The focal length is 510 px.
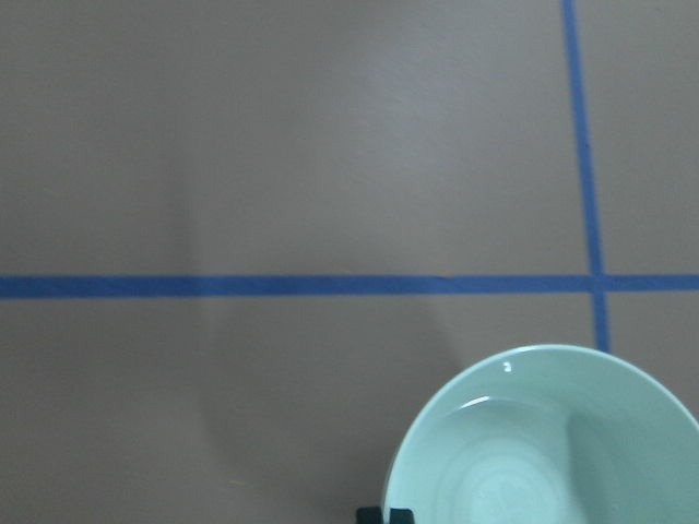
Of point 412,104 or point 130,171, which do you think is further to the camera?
point 412,104

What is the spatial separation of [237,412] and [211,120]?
0.442 ft

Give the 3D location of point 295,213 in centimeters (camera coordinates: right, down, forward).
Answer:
(-2.6, -2.4, 24.2)

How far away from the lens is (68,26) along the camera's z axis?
0.23 metres

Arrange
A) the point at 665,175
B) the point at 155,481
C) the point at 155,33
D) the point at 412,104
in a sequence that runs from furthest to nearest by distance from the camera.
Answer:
1. the point at 665,175
2. the point at 412,104
3. the point at 155,33
4. the point at 155,481

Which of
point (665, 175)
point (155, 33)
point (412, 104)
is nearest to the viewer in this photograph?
point (155, 33)

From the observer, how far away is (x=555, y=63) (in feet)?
0.95

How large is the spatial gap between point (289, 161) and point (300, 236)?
0.122ft

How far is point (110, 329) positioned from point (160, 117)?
9.8 cm

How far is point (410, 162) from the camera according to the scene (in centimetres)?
26.1

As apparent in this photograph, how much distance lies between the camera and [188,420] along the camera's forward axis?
0.720 ft

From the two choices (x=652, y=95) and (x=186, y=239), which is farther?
(x=652, y=95)

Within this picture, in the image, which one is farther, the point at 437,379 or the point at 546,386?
the point at 437,379

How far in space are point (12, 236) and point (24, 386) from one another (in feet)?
0.21

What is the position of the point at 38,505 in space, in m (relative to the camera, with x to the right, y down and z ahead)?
(-0.125, 0.098, 0.203)

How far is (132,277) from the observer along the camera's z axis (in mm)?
223

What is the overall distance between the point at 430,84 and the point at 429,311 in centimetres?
12.1

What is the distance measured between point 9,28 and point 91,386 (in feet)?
0.53

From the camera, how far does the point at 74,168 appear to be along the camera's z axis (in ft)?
0.73

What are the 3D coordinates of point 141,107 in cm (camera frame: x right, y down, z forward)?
(-9.5, -7.2, 23.2)

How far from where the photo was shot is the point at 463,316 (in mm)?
257

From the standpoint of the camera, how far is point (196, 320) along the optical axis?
8.92 inches

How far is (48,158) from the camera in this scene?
0.720ft
